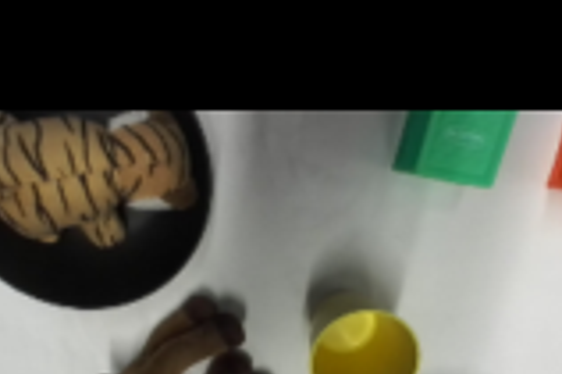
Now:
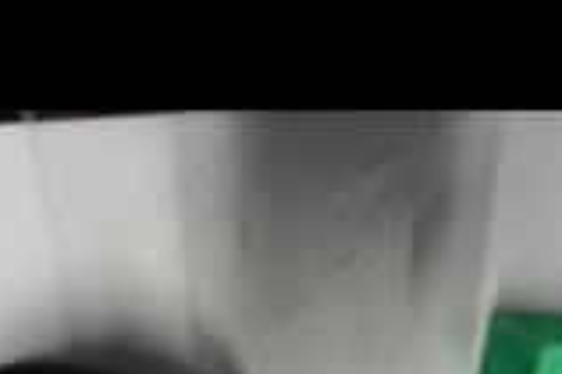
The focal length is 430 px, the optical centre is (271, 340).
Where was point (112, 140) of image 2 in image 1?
out of view
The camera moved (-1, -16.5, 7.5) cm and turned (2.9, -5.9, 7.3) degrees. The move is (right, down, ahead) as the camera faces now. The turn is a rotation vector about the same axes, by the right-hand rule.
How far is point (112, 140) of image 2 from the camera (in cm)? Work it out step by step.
Same point in image 1: out of view, so can't triangulate
Depth by eye ≈ 22.1 cm
